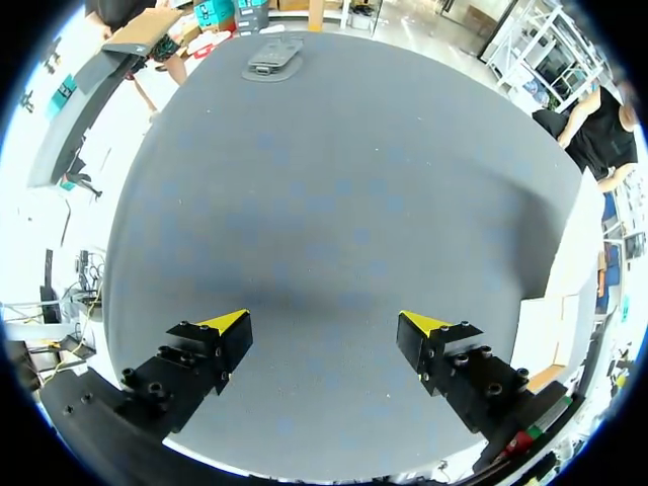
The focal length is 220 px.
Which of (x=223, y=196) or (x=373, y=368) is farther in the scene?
(x=223, y=196)

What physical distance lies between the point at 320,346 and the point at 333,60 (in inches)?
14.55

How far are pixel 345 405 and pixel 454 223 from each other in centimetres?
21.5

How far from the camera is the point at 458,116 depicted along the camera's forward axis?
0.236m

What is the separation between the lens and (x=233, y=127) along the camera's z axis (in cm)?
20.4

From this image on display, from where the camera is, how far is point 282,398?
15.5cm

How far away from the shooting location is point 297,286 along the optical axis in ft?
0.580

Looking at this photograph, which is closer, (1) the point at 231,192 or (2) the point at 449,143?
(1) the point at 231,192

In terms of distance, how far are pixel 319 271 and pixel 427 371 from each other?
127 mm

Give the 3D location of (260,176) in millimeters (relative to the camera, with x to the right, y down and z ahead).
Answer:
(-63, -59, 194)

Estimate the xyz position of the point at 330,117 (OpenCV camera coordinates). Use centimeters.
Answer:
(0.5, -13.5, 21.4)

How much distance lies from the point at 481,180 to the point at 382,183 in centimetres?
14.6

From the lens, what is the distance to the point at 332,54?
9.64 inches

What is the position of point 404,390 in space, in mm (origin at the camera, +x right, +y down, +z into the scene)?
(78, 151, 162)

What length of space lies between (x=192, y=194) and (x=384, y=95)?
0.260 m

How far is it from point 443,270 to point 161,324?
0.958ft

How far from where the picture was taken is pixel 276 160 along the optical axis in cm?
19.8

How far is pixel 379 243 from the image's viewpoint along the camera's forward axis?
0.189m

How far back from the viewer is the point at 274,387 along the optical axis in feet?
0.514

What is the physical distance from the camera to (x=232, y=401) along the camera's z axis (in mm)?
149

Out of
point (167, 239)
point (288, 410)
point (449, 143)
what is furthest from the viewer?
point (449, 143)

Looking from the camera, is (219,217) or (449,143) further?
(449,143)

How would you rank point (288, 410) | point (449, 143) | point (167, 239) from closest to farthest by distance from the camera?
point (288, 410)
point (167, 239)
point (449, 143)
